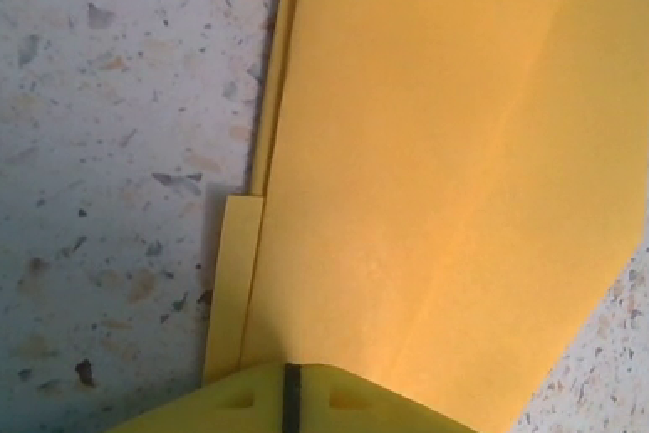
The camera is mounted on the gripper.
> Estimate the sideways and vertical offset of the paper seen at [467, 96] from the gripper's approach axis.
2.9cm to the right / 3.3cm up
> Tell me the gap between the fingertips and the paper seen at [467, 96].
5.6cm
